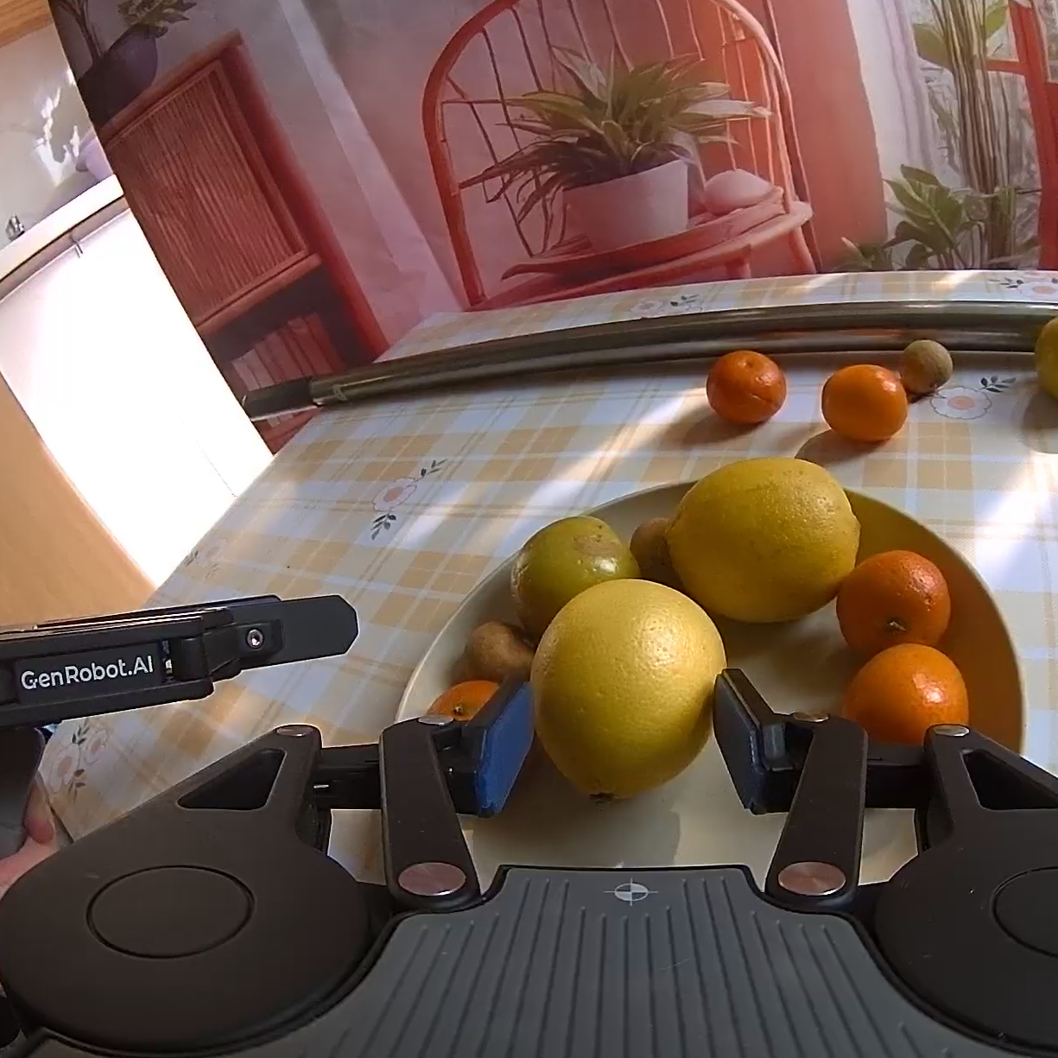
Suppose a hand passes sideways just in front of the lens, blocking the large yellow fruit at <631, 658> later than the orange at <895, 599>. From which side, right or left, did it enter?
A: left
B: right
B
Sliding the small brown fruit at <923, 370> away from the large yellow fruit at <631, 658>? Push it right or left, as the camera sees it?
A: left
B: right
B
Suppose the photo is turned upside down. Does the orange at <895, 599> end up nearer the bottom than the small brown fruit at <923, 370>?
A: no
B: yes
A
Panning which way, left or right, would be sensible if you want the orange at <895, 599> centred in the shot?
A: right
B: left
A
